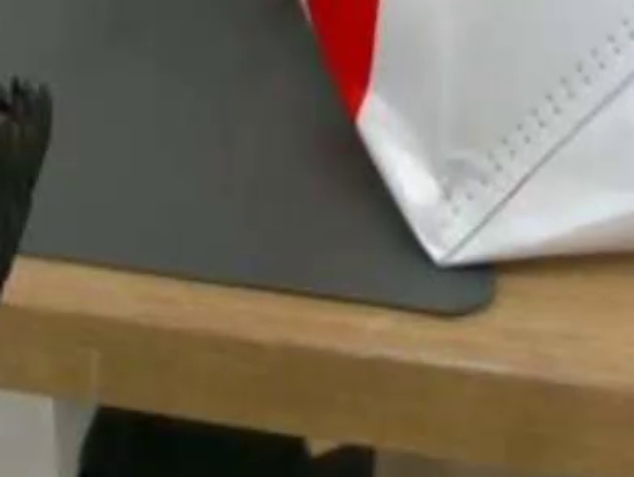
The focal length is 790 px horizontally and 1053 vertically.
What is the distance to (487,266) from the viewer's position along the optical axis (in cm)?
22.2

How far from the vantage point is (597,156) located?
212 mm

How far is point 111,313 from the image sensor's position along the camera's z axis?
20.6cm

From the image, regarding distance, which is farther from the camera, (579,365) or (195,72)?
(195,72)

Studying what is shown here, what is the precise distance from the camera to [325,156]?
27.2 cm

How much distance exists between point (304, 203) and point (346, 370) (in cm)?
6.0

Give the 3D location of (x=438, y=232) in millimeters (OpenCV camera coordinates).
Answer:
(33, -2, 219)

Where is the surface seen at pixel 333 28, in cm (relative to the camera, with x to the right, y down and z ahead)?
(0.5, -4.9, 24.0)

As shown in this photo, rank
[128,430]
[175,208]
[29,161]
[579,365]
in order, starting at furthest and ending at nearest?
[128,430]
[175,208]
[579,365]
[29,161]

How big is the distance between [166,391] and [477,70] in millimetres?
102

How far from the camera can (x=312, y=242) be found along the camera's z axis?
22.9cm

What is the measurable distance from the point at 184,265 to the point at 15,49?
7.35 inches

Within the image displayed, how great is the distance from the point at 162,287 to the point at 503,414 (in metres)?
0.091

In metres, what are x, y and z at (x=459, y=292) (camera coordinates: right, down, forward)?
(0.038, 0.010, 0.212)

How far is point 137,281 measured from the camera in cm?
21.6

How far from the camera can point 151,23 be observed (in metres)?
0.384

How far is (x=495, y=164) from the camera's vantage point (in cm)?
21.2

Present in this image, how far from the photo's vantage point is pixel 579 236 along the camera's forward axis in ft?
0.718

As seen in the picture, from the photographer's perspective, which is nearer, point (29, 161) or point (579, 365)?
point (29, 161)

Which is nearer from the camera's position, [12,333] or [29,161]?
[29,161]

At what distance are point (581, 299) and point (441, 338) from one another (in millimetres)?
43

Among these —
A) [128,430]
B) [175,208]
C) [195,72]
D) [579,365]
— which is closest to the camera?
[579,365]

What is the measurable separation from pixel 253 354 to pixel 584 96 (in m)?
0.100
